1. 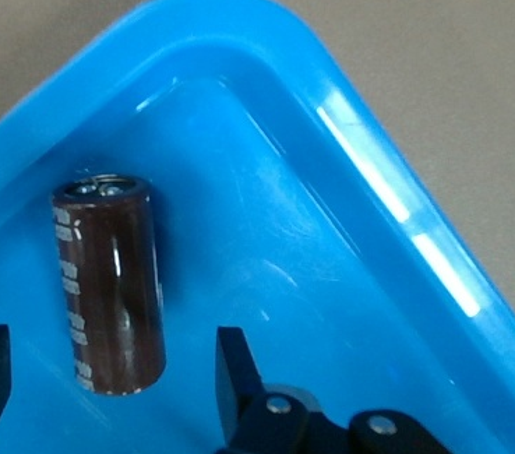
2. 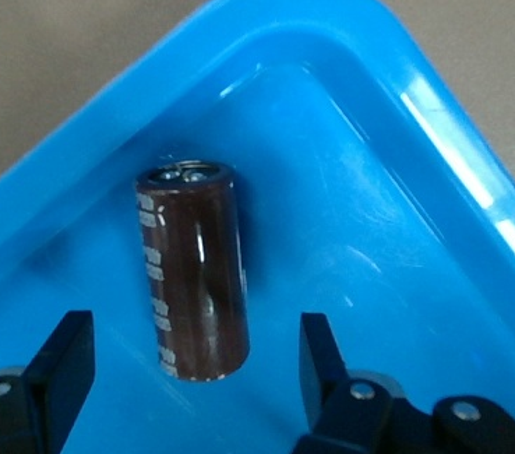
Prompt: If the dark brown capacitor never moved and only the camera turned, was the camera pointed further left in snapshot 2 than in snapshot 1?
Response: Yes

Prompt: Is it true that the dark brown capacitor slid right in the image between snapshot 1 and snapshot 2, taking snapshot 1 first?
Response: Yes

